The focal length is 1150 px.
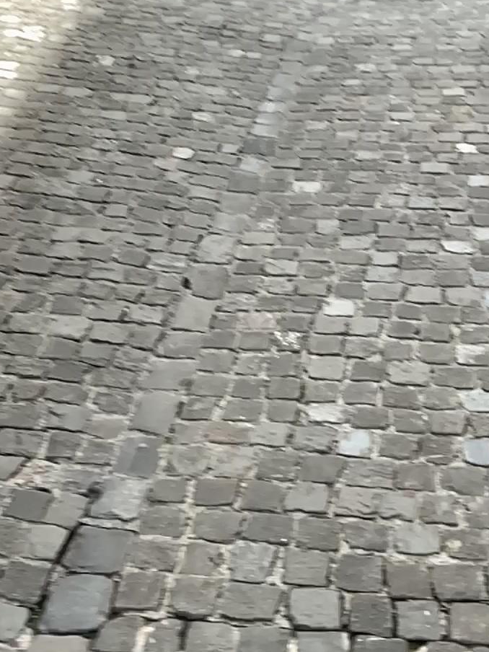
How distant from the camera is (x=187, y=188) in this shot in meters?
3.85

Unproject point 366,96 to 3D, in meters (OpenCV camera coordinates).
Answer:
(0.50, -0.94, 4.64)

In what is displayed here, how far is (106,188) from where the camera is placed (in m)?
3.82

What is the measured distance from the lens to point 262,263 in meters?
3.38

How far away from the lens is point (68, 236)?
3507 millimetres

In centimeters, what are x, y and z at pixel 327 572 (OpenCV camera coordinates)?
(16, 47, 223)

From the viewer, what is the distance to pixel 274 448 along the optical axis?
259cm

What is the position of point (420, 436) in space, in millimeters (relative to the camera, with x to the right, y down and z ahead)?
(399, 252, 2610)

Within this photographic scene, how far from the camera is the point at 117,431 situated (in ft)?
8.68

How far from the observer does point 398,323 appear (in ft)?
10.0

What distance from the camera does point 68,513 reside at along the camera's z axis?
2.40m

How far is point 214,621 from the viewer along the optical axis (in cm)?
213
